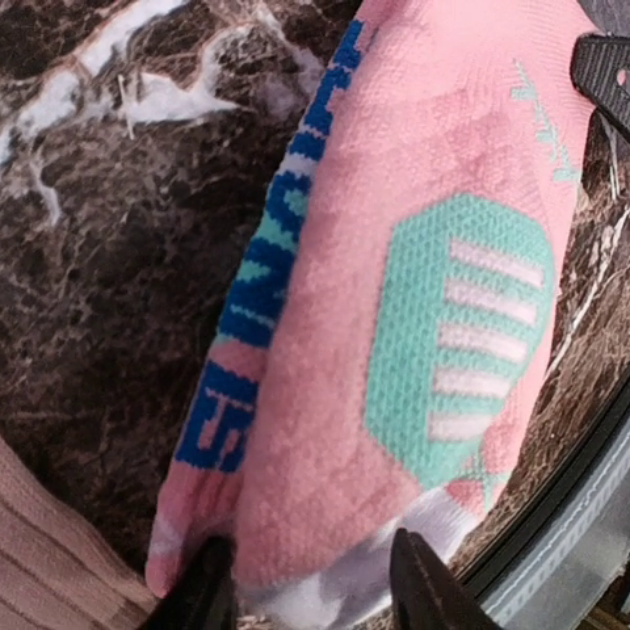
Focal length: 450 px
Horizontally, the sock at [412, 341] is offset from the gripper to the right.
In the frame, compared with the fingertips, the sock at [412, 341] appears higher.
